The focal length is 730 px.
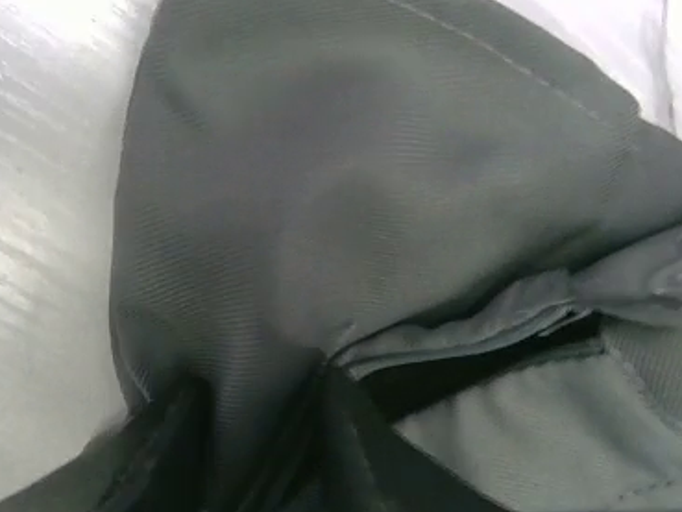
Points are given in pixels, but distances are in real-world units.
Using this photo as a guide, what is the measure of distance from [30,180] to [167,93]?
31 mm

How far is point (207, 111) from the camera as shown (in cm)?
12.7

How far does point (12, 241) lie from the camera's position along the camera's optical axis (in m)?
0.133

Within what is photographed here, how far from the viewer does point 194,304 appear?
5.09 inches

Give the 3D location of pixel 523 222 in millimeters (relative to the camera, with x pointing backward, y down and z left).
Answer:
(-137, -6, -33)

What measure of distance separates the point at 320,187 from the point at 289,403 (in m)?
0.040

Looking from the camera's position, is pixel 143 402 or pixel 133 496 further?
pixel 143 402

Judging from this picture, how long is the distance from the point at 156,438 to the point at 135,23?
7.4cm

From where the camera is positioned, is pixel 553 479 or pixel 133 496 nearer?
pixel 133 496

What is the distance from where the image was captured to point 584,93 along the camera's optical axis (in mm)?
140

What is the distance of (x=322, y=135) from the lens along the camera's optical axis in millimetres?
130

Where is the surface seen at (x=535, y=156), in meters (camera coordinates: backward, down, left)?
(-0.137, -0.018, -0.035)

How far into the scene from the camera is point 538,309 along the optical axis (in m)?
0.139

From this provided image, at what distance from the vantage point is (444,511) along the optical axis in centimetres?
7.8

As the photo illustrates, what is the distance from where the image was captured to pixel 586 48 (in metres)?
0.152

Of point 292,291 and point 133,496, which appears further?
point 292,291

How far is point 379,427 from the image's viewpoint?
10.9 centimetres

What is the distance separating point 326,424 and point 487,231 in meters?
0.046

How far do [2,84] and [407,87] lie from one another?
0.072m

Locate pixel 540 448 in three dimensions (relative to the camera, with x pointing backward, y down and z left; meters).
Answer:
(-0.144, 0.038, -0.039)
